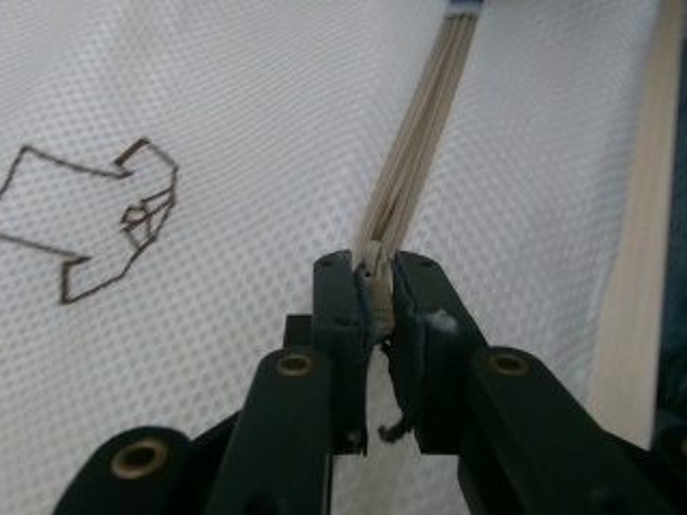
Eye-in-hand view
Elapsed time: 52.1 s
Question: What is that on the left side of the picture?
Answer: It is a brown stitched outline of what looks like an animal on the white fabric.

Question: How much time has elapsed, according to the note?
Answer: The elapsed time is 52.1 s.

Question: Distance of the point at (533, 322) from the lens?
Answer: Looking through the camera, the point at (533, 322) is about 14.0cm away.

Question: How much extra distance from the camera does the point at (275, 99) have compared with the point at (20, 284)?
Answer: The point at (275, 99) is more remote from the camera than the point at (20, 284) by 2.8cm.

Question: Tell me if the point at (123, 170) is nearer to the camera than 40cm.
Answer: Yep

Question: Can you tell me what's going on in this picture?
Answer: A black two-jawed gripper is holding a small tan tab at the end of a beige strip that runs across white textured mesh fabric, with a brown stitched outline off to one side.

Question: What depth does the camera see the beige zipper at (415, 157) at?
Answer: The camera is separated from the beige zipper at (415, 157) by 16.0cm.

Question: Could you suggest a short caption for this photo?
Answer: A black robotic gripper closes on a zipper pull over white mesh fabric.

